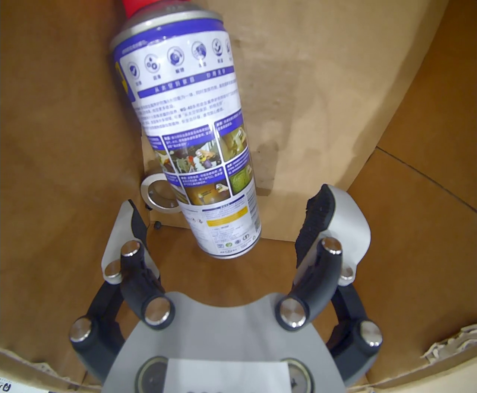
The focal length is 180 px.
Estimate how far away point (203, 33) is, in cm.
7.4
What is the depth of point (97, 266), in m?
0.112
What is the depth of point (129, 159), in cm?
13.8
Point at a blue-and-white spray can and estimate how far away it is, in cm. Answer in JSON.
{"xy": [193, 122], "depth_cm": 8.9}
